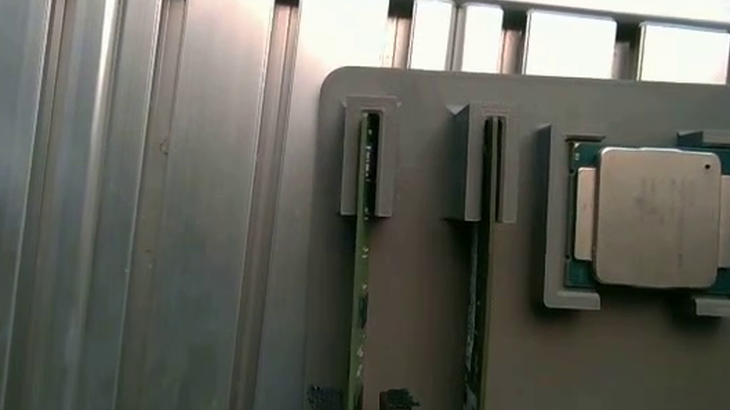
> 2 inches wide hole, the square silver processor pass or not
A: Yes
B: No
A
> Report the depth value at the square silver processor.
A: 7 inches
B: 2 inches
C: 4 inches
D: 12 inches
A
